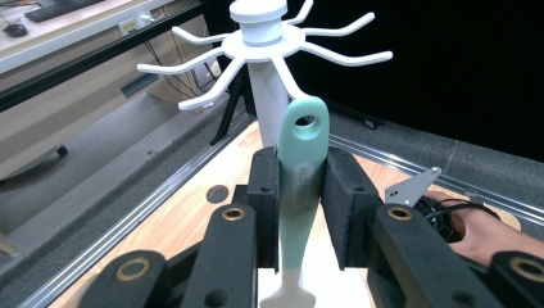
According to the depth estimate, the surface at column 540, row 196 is 4 feet from the camera.
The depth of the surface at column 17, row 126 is 4 feet.
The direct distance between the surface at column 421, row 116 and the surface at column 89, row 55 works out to 5 feet.
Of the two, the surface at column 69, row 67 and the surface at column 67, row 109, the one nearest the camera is the surface at column 69, row 67.
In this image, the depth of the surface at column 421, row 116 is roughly 4 feet.
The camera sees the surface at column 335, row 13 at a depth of 4 feet.
